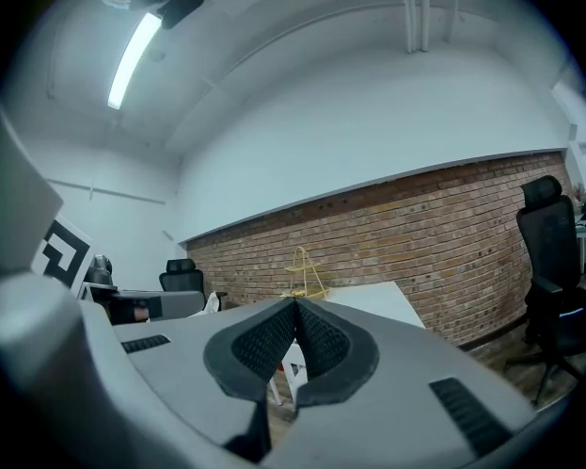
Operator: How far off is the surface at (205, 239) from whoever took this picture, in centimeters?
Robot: 180.0 cm.
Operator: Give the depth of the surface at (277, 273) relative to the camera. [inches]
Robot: 48.6 in.
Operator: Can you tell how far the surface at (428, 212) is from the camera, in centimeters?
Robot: 72.5 cm.
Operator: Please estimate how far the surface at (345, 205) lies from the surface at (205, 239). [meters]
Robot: 1.800 m.
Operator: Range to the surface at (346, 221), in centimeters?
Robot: 98.4 cm.
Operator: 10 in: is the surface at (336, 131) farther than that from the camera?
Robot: Yes.
